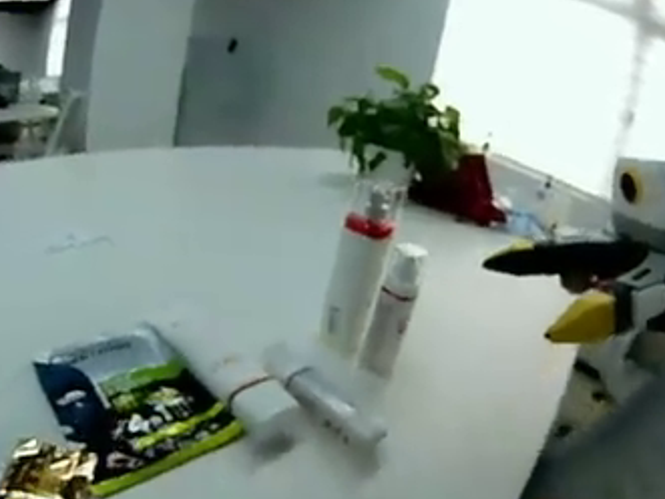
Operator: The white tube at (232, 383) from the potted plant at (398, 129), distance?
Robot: About 0.893 m.
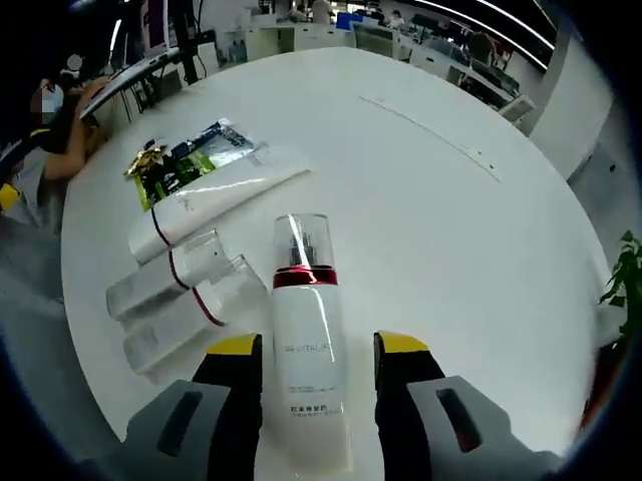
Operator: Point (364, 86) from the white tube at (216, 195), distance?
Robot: About 0.390 m.
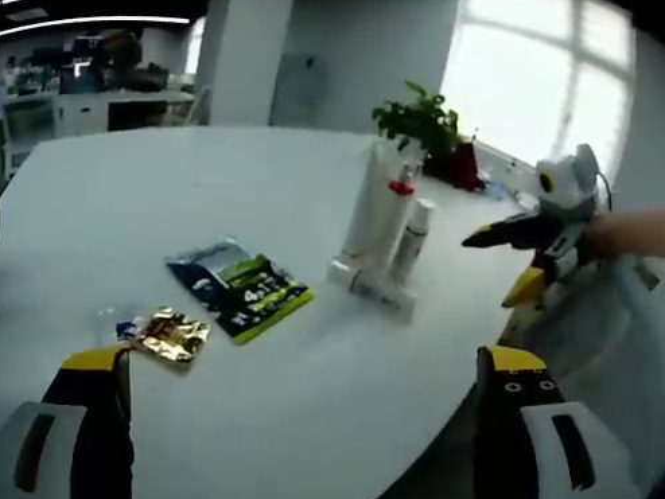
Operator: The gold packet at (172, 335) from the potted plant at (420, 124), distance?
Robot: About 1.048 m.
